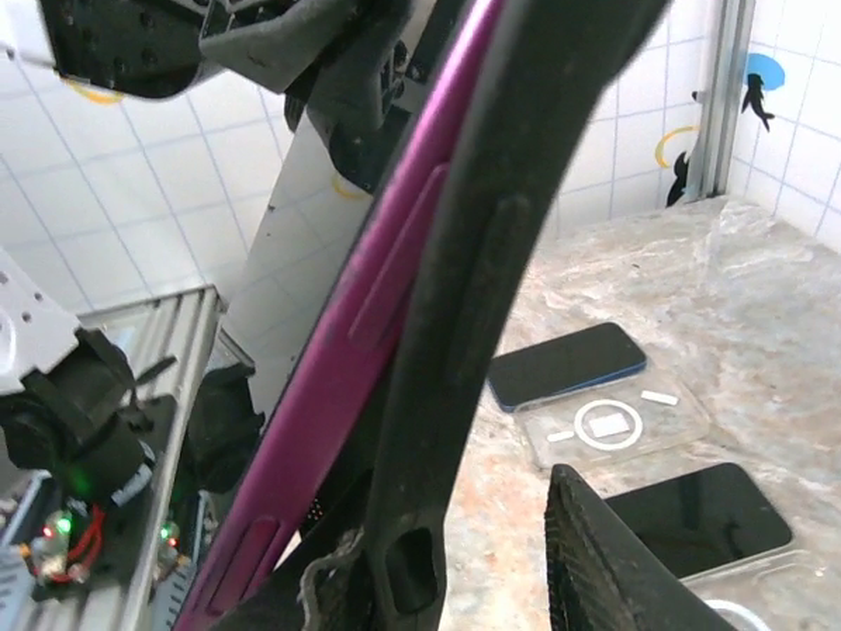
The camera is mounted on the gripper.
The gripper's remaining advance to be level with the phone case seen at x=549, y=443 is 11.4 inches.
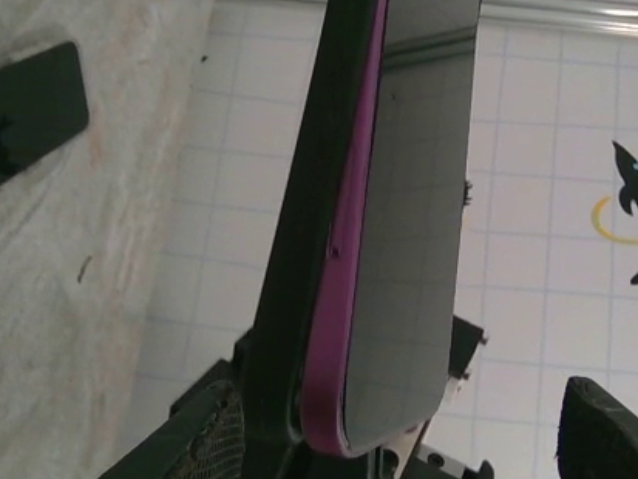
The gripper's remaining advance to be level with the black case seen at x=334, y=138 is 1.1 inches.
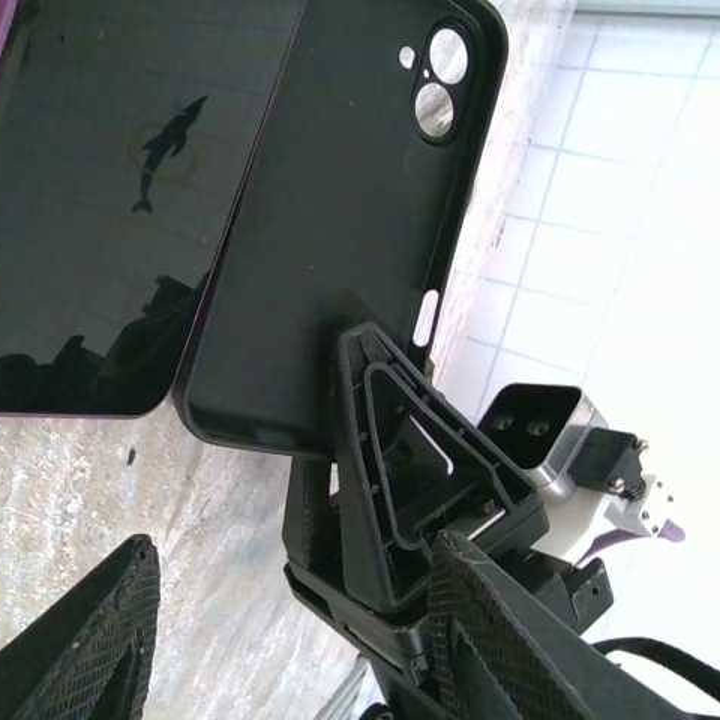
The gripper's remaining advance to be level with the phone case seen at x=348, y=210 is 4.3 inches.
